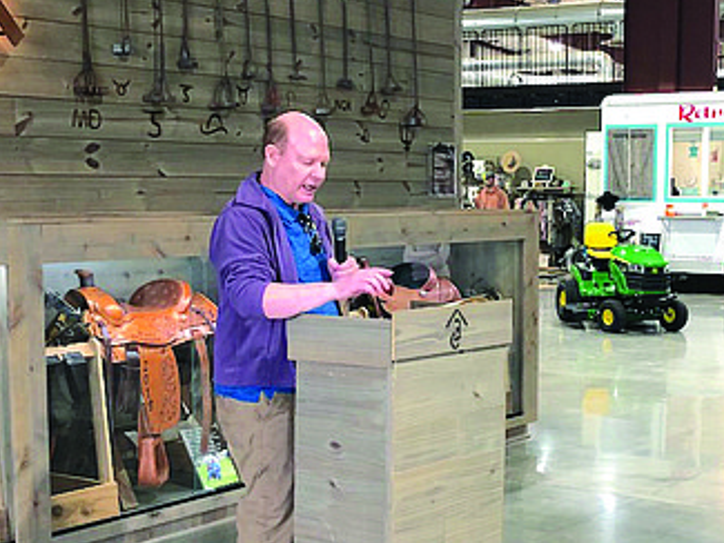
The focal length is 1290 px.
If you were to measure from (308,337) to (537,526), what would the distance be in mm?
2188

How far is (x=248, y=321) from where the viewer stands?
3.67 meters

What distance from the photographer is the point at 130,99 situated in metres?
5.54

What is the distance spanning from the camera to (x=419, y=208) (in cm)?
723

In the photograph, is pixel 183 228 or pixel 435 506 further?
pixel 183 228

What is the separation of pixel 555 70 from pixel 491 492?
29.6m

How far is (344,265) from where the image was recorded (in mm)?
3693

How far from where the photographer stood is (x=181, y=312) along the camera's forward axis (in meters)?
5.42

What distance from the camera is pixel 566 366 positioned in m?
10.1

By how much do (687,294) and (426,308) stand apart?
13.7 m

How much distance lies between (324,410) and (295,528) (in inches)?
14.1

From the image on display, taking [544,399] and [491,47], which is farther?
[491,47]

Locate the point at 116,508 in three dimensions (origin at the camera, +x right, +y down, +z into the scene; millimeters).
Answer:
(-939, 915, 5022)

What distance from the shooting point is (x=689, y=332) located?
12154 millimetres

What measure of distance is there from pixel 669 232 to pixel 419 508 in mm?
14005

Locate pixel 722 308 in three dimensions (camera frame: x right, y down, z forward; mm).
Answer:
(4171, 418, 14571)

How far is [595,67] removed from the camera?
31.9m

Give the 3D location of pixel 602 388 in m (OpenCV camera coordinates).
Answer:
(1.68, 0.82, 8.88)

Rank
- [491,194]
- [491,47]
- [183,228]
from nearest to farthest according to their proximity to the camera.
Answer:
1. [183,228]
2. [491,194]
3. [491,47]

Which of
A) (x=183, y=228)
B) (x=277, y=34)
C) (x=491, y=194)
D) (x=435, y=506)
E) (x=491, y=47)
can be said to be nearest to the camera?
(x=435, y=506)

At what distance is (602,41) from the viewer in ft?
101

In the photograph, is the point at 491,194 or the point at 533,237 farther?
the point at 491,194

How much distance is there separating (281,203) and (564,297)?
9636mm
